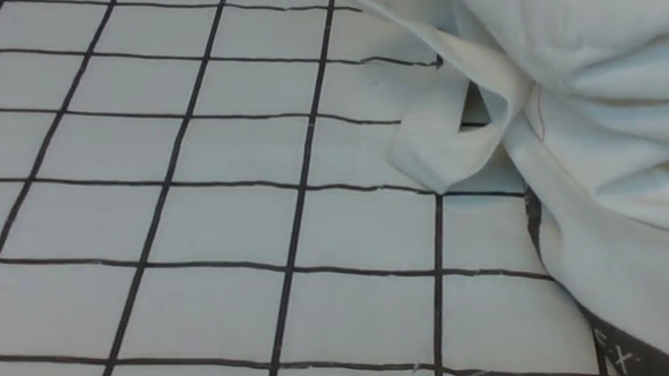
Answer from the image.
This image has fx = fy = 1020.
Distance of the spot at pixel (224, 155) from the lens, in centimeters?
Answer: 37.0 cm
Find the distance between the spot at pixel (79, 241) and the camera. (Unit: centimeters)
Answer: 33.9 cm
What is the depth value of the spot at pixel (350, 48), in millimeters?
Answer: 420 mm
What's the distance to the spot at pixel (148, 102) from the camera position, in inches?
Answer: 15.6 in
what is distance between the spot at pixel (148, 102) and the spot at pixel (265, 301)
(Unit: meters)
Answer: 0.116 m
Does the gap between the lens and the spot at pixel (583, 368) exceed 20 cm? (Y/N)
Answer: Y
